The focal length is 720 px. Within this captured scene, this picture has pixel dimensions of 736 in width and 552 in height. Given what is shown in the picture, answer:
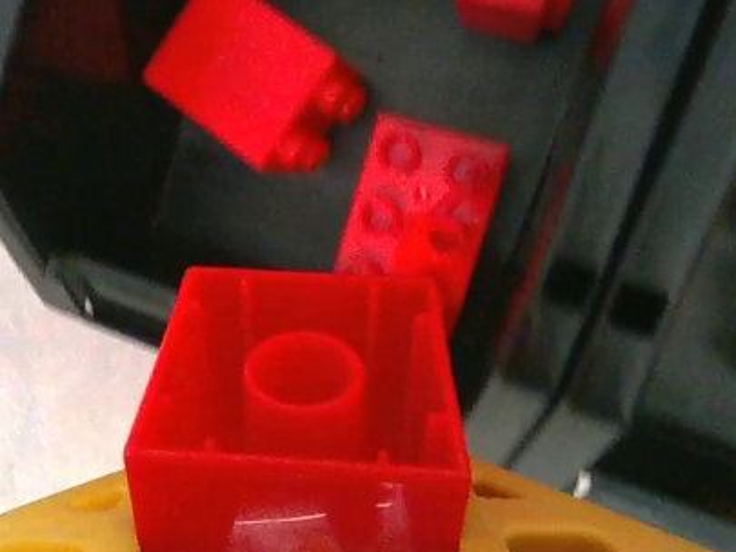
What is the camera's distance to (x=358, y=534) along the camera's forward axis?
65 mm

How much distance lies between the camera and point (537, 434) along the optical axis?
0.12 metres

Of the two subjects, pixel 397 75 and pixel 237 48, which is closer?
pixel 237 48

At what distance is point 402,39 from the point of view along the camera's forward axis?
186 millimetres

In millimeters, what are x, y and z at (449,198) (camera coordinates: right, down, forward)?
(19, -18, 168)

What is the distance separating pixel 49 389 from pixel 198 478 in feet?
0.59

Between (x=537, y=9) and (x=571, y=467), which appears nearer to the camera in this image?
(x=571, y=467)

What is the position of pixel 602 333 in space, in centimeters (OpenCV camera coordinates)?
(3.4, 0.8, 11.0)

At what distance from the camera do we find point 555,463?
0.13 m

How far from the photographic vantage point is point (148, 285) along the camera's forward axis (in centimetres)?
16.2

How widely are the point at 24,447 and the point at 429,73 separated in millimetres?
172

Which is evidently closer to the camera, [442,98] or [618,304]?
[618,304]

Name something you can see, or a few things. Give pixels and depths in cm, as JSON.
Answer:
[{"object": "red lego", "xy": [300, 485], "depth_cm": 6.3}]

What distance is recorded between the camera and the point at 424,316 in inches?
3.08

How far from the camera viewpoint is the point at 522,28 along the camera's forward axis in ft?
0.55

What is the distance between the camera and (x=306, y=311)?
0.08 m

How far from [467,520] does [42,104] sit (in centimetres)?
11.9

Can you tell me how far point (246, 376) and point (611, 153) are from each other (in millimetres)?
66
